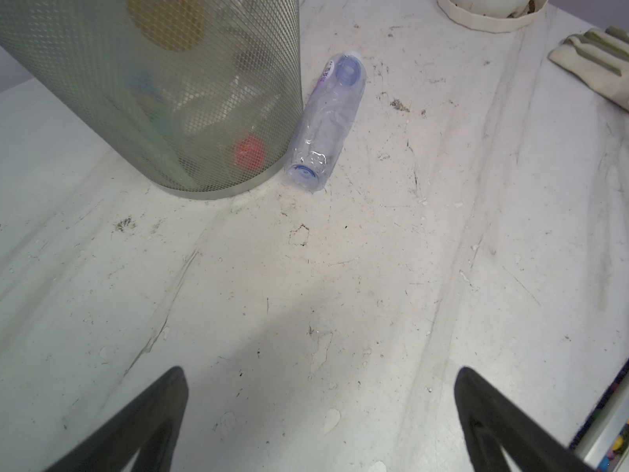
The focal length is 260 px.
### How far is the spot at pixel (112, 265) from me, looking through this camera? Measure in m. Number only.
0.279

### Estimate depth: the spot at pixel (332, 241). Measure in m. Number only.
0.275

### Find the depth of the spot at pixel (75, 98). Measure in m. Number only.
0.188

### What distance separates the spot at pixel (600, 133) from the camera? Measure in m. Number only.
0.310

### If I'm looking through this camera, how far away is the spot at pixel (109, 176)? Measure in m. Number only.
0.324

